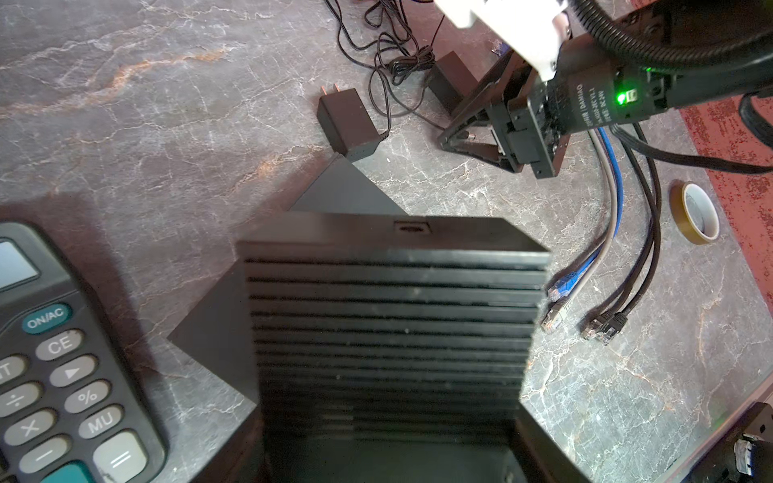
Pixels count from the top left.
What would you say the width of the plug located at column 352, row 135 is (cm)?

About 4.0 cm.

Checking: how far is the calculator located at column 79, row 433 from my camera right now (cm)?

About 13.7 cm.

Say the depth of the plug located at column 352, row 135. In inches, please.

About 8.8 in.

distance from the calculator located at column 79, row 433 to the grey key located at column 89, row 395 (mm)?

About 17 mm.

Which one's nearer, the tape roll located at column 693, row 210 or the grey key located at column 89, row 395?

The grey key.

